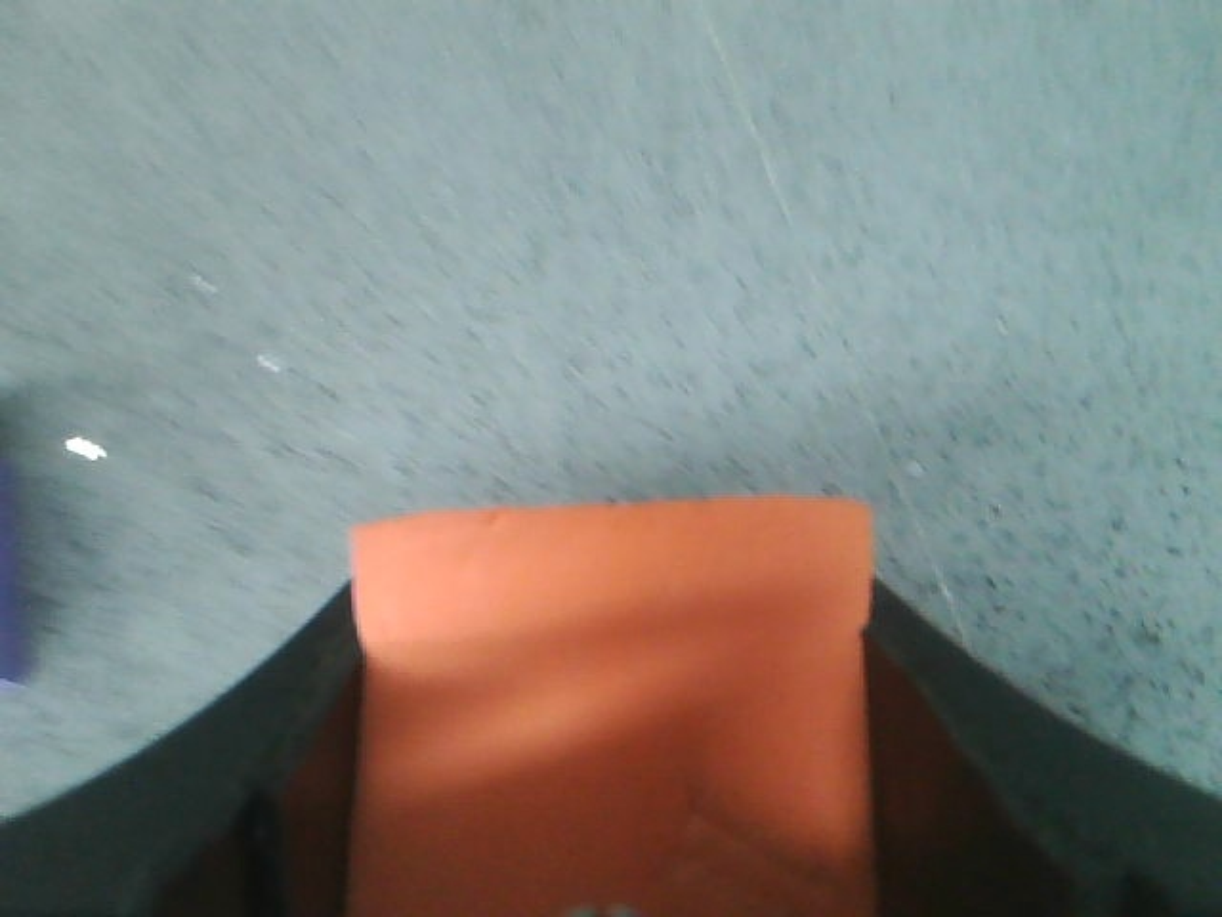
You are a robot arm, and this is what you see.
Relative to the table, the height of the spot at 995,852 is 15 centimetres.
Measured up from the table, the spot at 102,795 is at 16 centimetres.
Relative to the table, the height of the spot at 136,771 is 15 centimetres.
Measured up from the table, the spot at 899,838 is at 13 centimetres.
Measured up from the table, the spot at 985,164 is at 0 centimetres.
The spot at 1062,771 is 15 centimetres above the table.
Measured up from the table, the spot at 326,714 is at 14 centimetres.
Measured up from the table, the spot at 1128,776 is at 15 centimetres.
